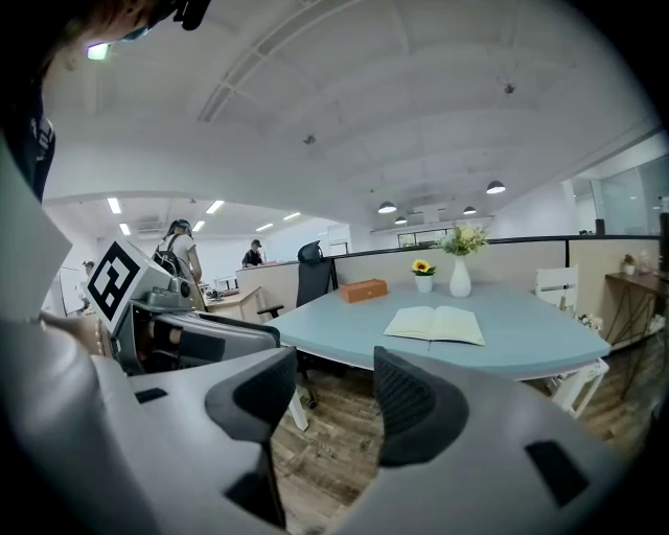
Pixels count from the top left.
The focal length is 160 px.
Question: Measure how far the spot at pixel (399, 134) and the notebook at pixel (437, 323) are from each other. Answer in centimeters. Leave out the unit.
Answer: 410.1

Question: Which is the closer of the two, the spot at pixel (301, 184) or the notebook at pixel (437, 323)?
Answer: notebook at pixel (437, 323)

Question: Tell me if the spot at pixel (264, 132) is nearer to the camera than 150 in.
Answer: yes

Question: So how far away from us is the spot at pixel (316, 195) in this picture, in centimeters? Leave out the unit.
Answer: 371.9

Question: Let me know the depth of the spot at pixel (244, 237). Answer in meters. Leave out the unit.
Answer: 5.311

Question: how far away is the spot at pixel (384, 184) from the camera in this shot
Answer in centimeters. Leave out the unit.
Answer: 465.0

